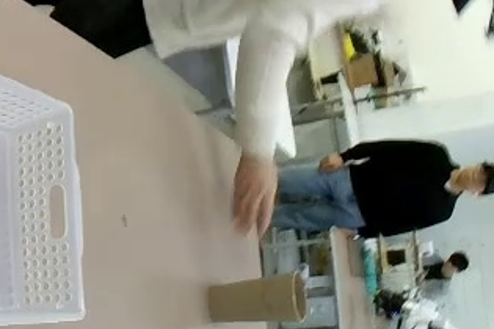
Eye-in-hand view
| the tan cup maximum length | 164 millimeters |
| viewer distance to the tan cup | 934 millimeters |
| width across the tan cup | 69 millimeters |
